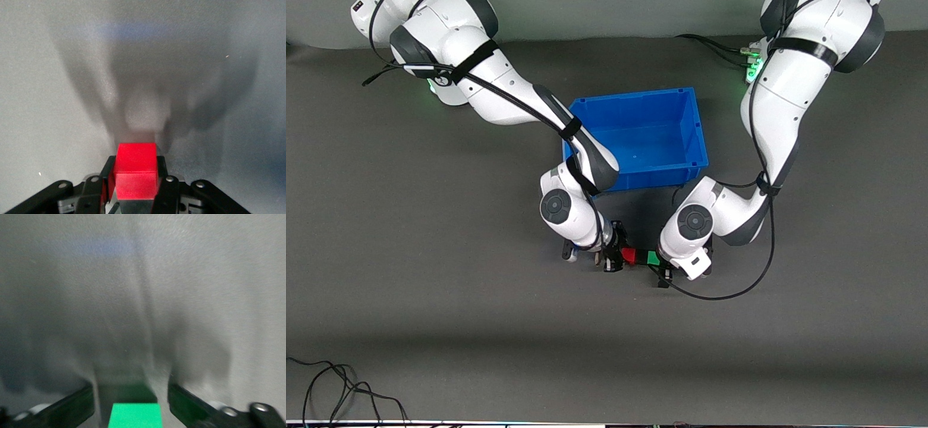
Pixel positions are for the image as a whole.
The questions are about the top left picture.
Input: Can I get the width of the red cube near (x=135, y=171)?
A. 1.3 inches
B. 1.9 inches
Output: A.
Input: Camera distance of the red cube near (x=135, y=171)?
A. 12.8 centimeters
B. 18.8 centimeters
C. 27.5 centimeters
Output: A.
